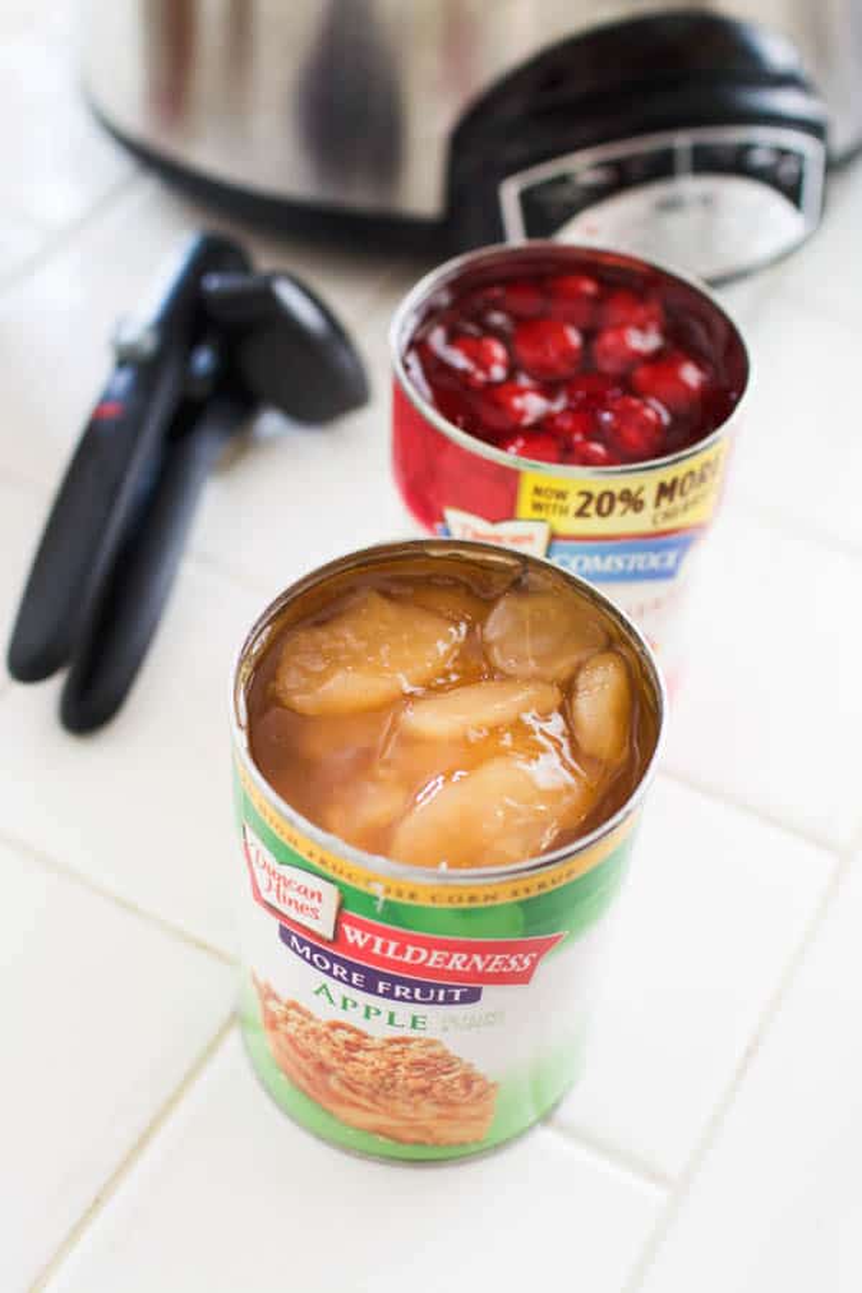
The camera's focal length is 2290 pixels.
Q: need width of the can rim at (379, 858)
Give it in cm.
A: 9
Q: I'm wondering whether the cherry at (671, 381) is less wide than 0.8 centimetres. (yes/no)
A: No.
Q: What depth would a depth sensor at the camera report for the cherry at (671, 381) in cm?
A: 56
